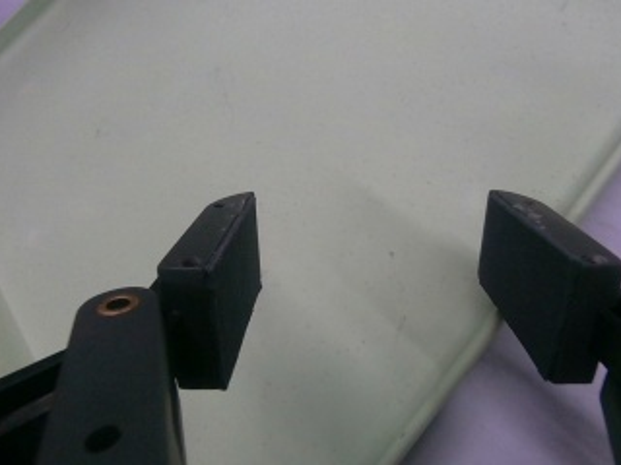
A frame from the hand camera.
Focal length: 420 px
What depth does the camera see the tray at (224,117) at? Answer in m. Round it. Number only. 0.19
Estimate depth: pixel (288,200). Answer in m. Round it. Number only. 0.15
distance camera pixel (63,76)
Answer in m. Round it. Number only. 0.27
